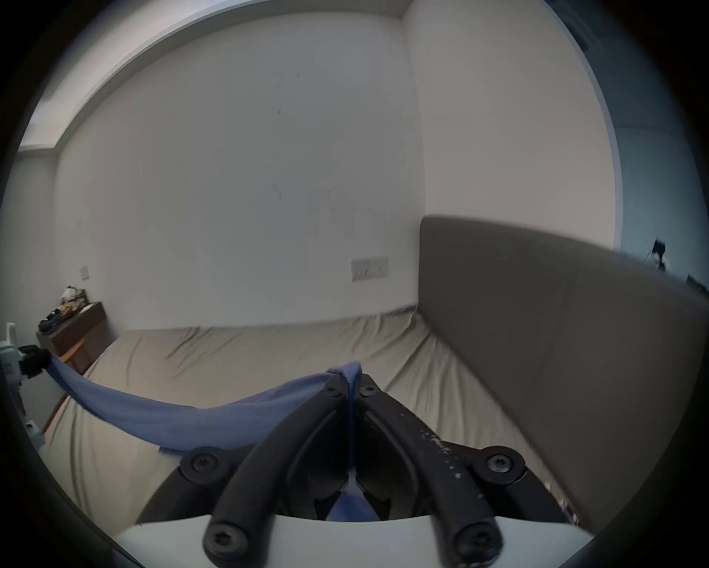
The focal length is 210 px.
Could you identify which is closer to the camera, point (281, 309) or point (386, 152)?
point (386, 152)

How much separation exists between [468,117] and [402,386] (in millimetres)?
940

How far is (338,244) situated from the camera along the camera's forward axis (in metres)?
0.948

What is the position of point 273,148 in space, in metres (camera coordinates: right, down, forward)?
(-0.357, -0.599, 0.758)

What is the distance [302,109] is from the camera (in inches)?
27.95

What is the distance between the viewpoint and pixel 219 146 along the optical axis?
70.1 centimetres

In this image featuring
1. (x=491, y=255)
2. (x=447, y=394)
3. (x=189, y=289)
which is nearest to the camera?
(x=491, y=255)

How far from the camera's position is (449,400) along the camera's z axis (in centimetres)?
53.2

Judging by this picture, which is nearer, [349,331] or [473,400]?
[473,400]

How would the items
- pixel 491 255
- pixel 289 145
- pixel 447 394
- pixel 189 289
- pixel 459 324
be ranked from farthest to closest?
pixel 189 289, pixel 289 145, pixel 459 324, pixel 447 394, pixel 491 255

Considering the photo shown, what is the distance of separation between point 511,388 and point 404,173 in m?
0.936

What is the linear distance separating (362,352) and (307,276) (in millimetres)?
437

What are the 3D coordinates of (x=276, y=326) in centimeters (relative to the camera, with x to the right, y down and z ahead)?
(-40.0, 21.4, 101.1)

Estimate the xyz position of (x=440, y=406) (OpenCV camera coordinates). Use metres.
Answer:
(0.253, 0.360, 0.519)

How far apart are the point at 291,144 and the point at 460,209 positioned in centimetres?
75.4

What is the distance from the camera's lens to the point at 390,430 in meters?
0.061

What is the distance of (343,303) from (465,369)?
0.643 m

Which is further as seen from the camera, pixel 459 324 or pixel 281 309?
pixel 281 309

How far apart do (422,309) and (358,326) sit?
33.1 cm

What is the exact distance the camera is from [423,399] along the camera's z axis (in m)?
0.552

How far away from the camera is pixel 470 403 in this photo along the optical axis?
504mm

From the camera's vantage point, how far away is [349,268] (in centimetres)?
99.1

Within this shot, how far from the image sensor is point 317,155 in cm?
79.9
